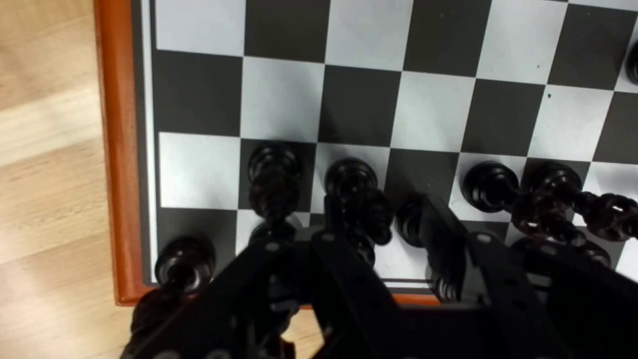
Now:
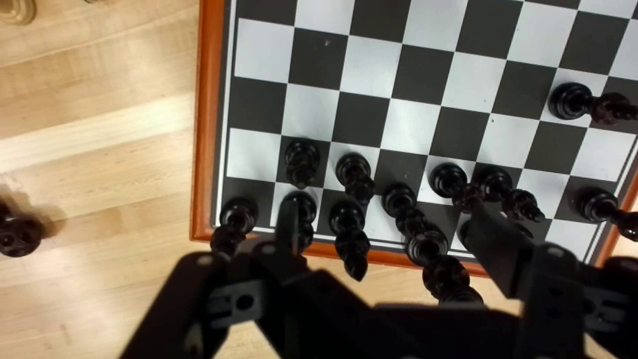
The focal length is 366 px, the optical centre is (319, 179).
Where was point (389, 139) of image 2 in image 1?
[402, 132]
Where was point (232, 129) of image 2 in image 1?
[163, 135]
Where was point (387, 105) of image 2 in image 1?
[397, 82]
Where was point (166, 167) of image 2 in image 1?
[71, 200]
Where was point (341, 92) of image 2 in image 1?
[327, 66]
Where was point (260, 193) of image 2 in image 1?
[215, 229]
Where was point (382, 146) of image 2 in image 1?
[392, 144]
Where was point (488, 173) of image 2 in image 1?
[545, 173]
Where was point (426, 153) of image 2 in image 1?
[457, 150]
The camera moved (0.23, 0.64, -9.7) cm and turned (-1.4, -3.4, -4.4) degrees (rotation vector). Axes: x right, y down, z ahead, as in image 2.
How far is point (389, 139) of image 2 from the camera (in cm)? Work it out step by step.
Same point in image 1: (402, 132)
Lens distortion: small
Corrected for the turn = (402, 132) rotated by (1.4, 3.4, 4.4) degrees = (429, 130)
Disparity in x = 429 - 389 = 40 px
Pixels from centre = 429 - 319 = 110 px
Depth = (focal length * move right - pixels from centre * move ahead) / disparity = (366 * 0.23 - 110 * (-9.7)) / 40 = (84.18 - (-1067)) / 40 = 1151.18 / 40 = 28.8 cm
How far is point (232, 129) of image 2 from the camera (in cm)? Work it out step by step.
Same point in image 1: (163, 135)
Lens distortion: small
Corrected for the turn = (163, 135) rotated by (1.4, 3.4, 4.4) degrees = (192, 116)
Disparity in x = 192 - 232 = -40 px
Pixels from centre = 192 - 319 = -127 px
Depth = (focal length * move right - pixels from centre * move ahead) / disparity = (366 * 0.23 - (-127) * (-9.7)) / (-40) = (84.18 - 1231.9) / (-40) = -1147.72 / (-40) = 28.7 cm
